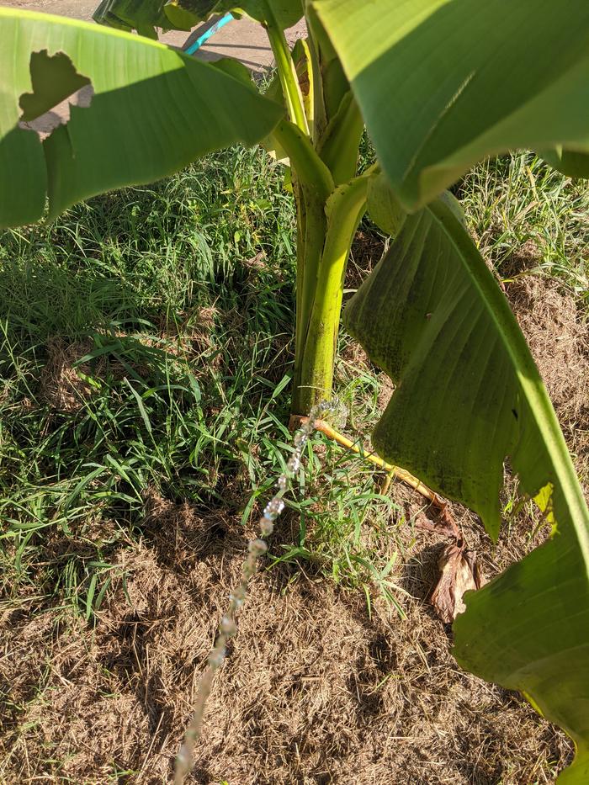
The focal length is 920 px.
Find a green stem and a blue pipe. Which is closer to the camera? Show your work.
Green stem: pixel (328, 297), depth ≈ 179.3 cm
Blue pipe: pixel (209, 34), depth ≈ 308.5 cm
Compare the depths: 179.3 < 308.5
Answer: green stem
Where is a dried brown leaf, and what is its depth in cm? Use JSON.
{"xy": [455, 580], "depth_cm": 197.1}
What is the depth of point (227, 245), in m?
2.29
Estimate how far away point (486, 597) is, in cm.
144.1
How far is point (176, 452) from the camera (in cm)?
198.1
